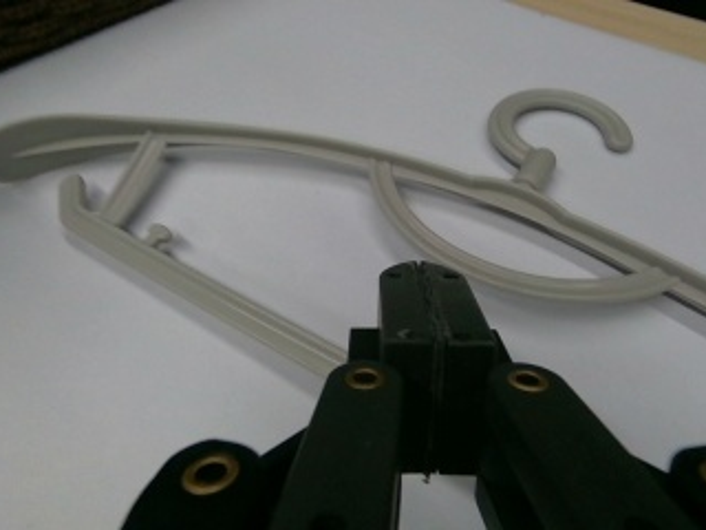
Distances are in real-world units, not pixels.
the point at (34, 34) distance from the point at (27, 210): 0.14 m
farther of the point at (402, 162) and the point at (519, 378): the point at (402, 162)
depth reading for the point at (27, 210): 0.21 m
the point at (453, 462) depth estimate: 0.07 m
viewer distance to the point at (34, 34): 0.28 m
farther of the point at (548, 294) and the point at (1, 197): the point at (1, 197)
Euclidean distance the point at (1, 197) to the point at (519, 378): 0.24 m
